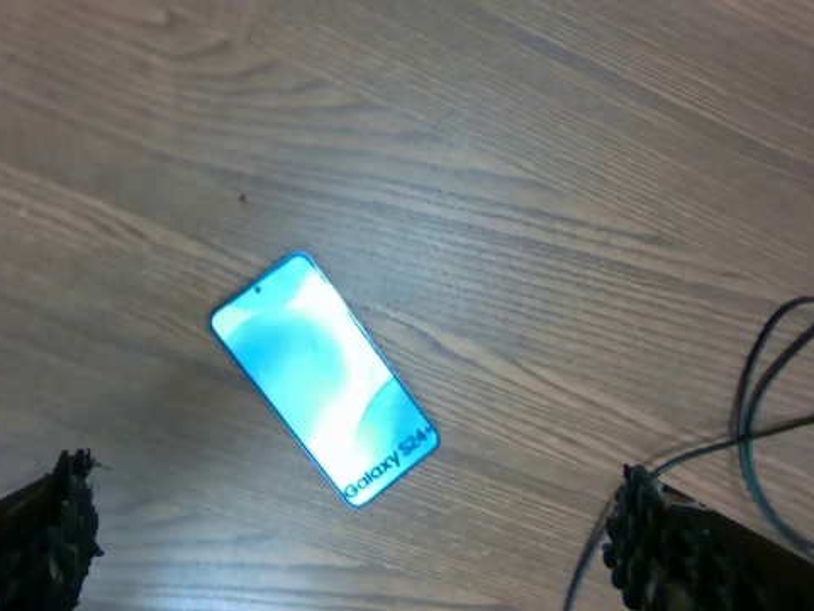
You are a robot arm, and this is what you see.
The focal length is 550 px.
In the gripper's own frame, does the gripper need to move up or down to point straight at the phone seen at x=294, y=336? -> Down.
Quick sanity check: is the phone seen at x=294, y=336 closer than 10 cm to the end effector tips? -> No.
